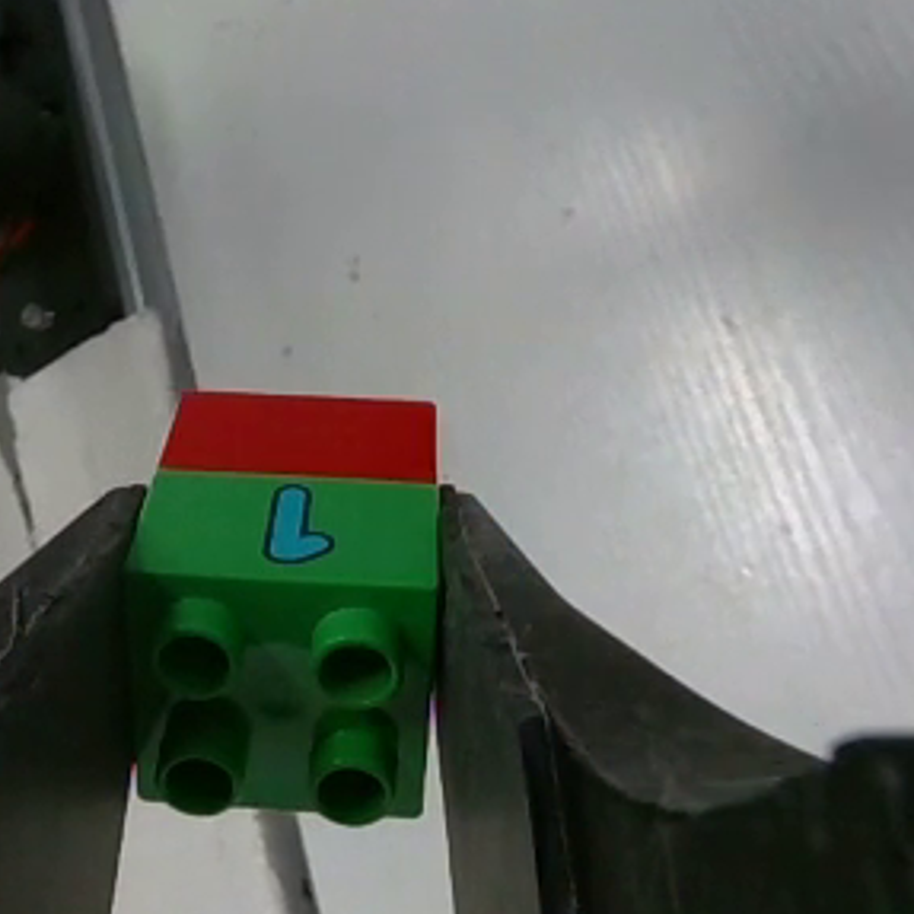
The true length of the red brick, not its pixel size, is 3.0 centimetres.
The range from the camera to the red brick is 14.3 centimetres.
